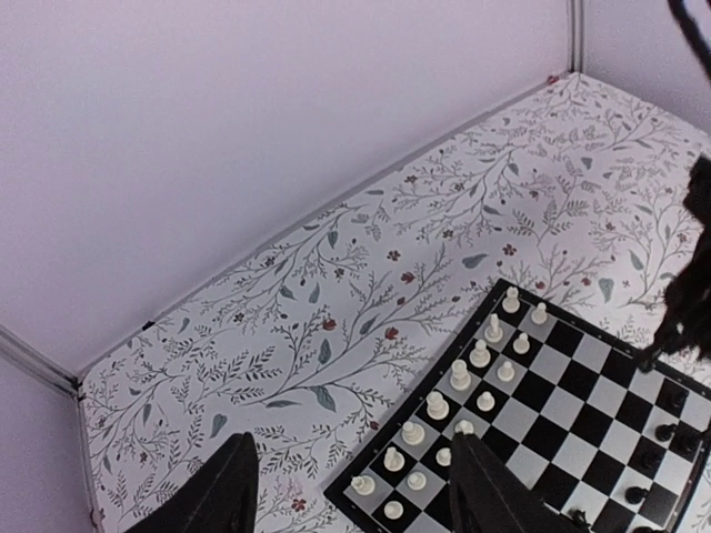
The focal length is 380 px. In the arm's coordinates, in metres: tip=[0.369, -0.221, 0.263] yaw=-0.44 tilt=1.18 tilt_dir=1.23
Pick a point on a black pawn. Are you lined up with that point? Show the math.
Black pawn: at (636, 494)
Spot straight below the gripper: (426, 506)
Error right in the picture ≈ 0.178 m
Error up in the picture ≈ -0.029 m (measured in the arm's xy plane; from this camera angle, the point appears above the landing spot)
Picture right, in the arm's axes = (cos(yaw), sin(yaw)) = (cos(-0.44), sin(-0.44)) = (0.905, -0.426)
Picture up, in the arm's axes = (-sin(yaw), cos(yaw)) = (0.426, 0.905)
Move = error right × picture right + error up × picture up = 0.178 × (0.905, -0.426) + (-0.029) × (0.426, 0.905) = (0.149, -0.102) m
Goal = tip + move = (0.369, -0.221) + (0.149, -0.102) = (0.518, -0.323) m
Length of the move = √(0.149² + (-0.102)²) = 0.181 m
Lined up (within 0.02 m)? 0.181 ≥ 0.02, so no
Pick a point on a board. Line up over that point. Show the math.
Board: at (571, 424)
Spot straight below the gripper: (426, 506)
Error right in the picture ≈ 0.134 m
Error up in the picture ≈ 0.050 m
Picture right, in the arm's axes = (cos(yaw), sin(yaw)) = (cos(-0.44), sin(-0.44)) = (0.905, -0.426)
Picture up, in the arm's axes = (-sin(yaw), cos(yaw)) = (0.426, 0.905)
Move = error right × picture right + error up × picture up = 0.134 × (0.905, -0.426) + 0.050 × (0.426, 0.905) = (0.143, -0.012) m
Goal = tip + move = (0.369, -0.221) + (0.143, -0.012) = (0.512, -0.233) m
Length of the move = √(0.143² + (-0.012)²) = 0.144 m
Lined up already (within 0.02 m)? 0.144 ≥ 0.02, so no
